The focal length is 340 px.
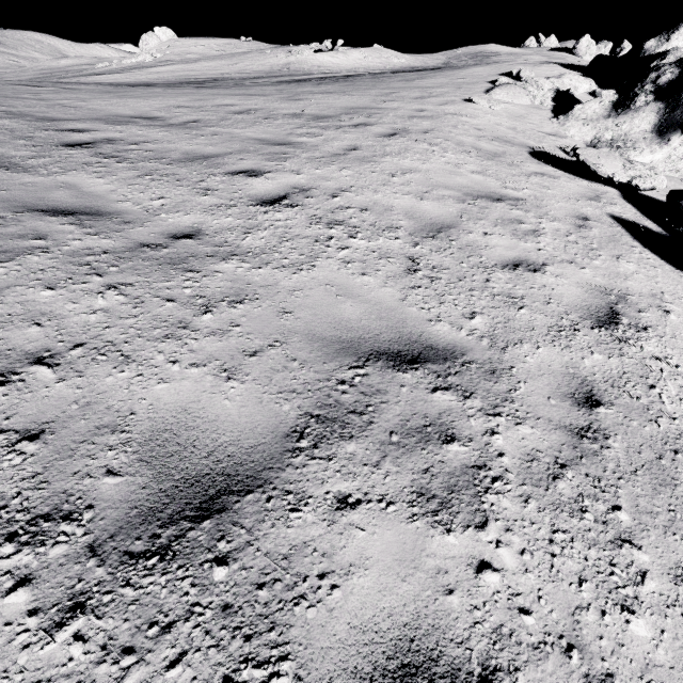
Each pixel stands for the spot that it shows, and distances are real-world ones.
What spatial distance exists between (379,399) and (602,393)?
1.83 meters

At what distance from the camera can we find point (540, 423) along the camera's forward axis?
2.35 m

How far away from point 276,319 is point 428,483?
169 cm

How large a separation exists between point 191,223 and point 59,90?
12.6 meters

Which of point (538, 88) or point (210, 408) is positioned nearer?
point (210, 408)

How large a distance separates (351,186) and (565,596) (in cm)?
505

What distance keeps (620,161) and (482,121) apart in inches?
143

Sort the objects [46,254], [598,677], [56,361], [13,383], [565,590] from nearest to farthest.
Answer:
[598,677] < [565,590] < [13,383] < [56,361] < [46,254]

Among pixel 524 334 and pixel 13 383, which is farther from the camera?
pixel 524 334

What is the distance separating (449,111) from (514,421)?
31.9 ft

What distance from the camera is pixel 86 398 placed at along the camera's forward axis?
2004mm

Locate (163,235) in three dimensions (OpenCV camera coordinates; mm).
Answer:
(-1948, -1164, 3744)

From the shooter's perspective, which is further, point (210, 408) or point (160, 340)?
point (160, 340)

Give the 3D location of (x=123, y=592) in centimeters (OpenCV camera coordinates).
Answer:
(-86, 99, 135)

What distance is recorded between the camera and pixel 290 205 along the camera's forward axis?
4535 millimetres

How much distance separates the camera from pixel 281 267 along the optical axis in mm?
3520

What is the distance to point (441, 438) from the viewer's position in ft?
7.00

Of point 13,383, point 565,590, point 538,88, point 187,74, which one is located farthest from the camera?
point 187,74

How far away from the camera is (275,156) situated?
5.97 meters

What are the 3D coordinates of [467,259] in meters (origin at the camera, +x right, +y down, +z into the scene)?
(1.50, -0.97, 4.05)

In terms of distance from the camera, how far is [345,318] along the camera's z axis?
2.98m

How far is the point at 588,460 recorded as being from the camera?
7.07 feet

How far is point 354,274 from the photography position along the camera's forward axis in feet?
11.7
